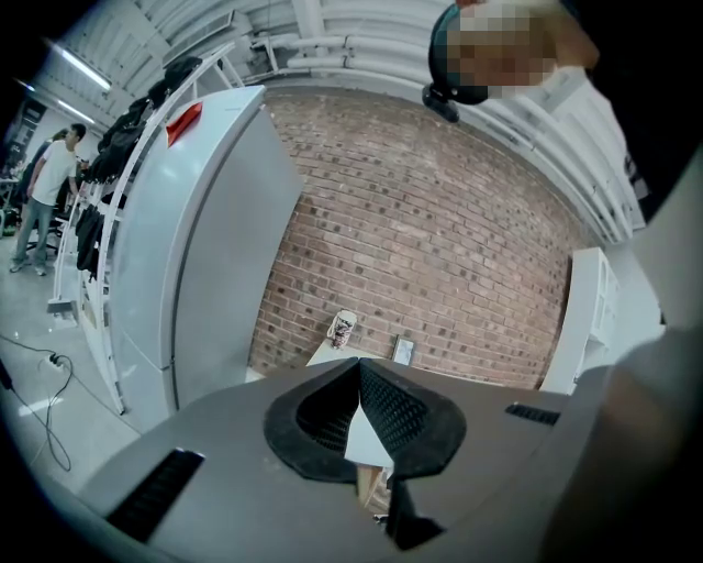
Pixel (296, 155) sits 86.7 cm from the camera.
The distance from the camera to pixel (358, 343) comes out to 83.6 cm.
The camera sees pixel (350, 283) at a depth of 84.3 cm.
The camera sees pixel (462, 322) at a depth of 82.5 cm.
